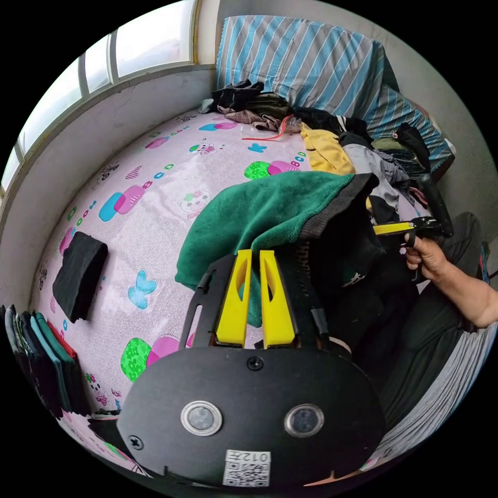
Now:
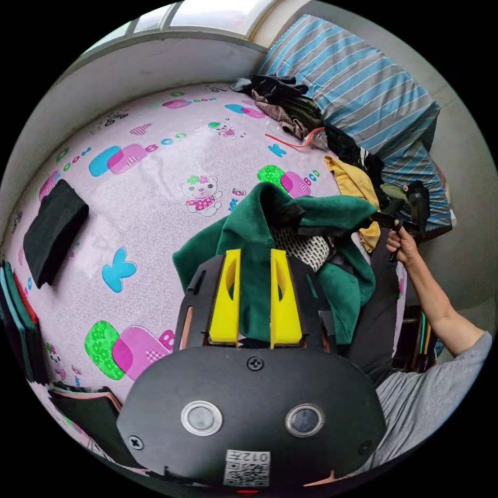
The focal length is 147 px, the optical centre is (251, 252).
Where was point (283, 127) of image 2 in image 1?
[256, 127]
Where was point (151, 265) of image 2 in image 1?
[169, 276]
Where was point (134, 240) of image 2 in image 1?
[151, 260]
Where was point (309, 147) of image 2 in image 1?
[287, 134]
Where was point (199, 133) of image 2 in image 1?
[183, 159]
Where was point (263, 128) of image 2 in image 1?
[238, 134]
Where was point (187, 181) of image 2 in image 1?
[184, 199]
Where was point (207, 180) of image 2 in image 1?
[201, 193]
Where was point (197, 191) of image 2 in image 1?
[195, 204]
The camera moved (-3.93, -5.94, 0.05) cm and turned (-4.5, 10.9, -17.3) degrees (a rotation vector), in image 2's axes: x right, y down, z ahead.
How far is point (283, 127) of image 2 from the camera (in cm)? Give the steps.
Match in image 1: (256, 127)
Lens distortion: too large to triangulate
Depth by eye ≈ 57.0 cm
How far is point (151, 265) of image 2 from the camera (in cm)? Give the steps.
Match in image 1: (169, 276)
Lens distortion: too large to triangulate
Depth by eye ≈ 26.3 cm
